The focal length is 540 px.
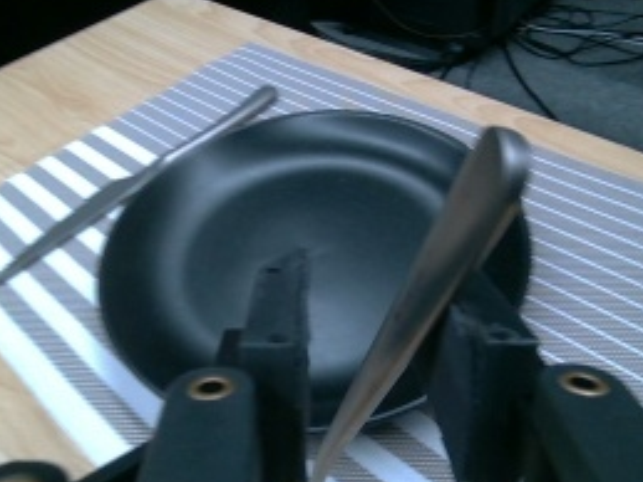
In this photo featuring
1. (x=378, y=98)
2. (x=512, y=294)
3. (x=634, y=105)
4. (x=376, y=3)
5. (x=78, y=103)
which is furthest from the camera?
(x=376, y=3)

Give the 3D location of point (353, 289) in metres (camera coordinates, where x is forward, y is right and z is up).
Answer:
(0.265, 0.016, -0.024)

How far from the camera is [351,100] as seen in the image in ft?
1.303

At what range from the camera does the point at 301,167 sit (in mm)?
329

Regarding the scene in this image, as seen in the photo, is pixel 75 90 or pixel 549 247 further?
pixel 75 90

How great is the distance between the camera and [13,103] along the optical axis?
44.2 cm

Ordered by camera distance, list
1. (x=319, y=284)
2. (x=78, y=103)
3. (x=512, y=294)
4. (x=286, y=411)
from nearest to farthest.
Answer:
(x=286, y=411), (x=512, y=294), (x=319, y=284), (x=78, y=103)

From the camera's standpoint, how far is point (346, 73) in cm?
42.5

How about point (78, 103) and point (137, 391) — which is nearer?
point (137, 391)

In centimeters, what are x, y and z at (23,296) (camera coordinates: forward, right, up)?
(29.4, -16.4, -3.1)

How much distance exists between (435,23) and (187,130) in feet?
4.306

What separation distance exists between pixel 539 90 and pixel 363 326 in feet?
4.689

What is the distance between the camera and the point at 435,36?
1.542 meters

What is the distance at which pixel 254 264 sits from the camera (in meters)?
0.282

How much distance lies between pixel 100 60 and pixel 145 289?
0.985 ft

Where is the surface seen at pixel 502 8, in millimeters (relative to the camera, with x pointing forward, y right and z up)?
(1492, 495, 633)

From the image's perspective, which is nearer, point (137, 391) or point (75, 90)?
point (137, 391)

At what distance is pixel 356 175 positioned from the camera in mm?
321

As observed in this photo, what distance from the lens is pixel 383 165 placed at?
0.319 metres

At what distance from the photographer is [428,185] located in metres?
0.304

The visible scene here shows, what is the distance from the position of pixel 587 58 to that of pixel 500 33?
263 millimetres

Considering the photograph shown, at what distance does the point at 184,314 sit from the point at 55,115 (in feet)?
0.828

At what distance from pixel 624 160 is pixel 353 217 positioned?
0.170 meters
